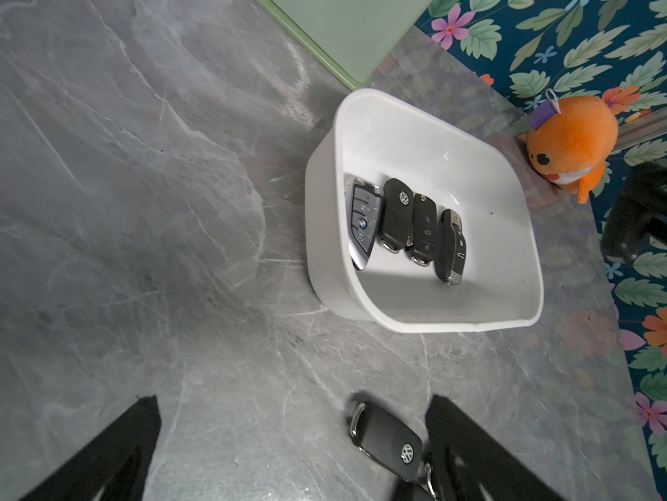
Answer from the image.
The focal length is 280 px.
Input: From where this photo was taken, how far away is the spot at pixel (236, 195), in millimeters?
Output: 200 millimeters from the camera.
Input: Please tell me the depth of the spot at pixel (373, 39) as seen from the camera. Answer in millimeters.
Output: Its depth is about 260 millimeters.
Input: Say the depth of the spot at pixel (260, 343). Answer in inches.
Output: About 7.4 inches.
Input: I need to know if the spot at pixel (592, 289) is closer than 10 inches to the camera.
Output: no
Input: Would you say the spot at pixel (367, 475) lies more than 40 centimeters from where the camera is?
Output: no
